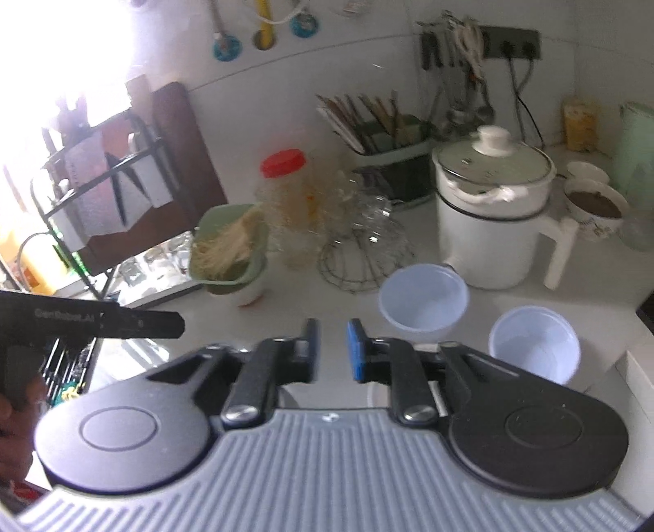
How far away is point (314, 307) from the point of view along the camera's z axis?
1.536ft

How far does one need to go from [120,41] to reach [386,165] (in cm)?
60.5

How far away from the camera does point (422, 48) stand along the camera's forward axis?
490 mm

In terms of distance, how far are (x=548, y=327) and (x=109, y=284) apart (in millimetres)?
809

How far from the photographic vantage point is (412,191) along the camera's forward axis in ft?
1.98

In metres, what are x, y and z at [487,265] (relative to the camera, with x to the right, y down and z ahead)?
(0.215, 0.020, 0.377)

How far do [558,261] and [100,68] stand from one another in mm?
881

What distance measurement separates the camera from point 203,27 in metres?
0.42

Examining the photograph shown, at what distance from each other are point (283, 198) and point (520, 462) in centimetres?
52.6

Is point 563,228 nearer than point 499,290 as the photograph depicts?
Yes

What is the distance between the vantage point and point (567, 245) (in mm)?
302

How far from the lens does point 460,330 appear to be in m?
0.37

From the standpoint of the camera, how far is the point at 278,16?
43.3cm

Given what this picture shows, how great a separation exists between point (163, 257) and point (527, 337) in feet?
2.18

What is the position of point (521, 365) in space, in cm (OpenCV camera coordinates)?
(23.5, 14.1, 30.1)

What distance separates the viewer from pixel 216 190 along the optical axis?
1.830ft

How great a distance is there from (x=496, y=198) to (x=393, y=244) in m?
0.16

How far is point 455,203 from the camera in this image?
1.186ft

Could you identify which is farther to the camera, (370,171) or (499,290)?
(370,171)

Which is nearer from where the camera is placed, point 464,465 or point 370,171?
point 464,465

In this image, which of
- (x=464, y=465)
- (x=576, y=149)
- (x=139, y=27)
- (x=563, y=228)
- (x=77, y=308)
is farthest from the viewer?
(x=576, y=149)

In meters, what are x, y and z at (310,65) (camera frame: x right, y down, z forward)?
(-0.039, -0.363, 0.515)

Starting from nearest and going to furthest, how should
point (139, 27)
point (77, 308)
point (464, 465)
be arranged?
point (464, 465) → point (77, 308) → point (139, 27)
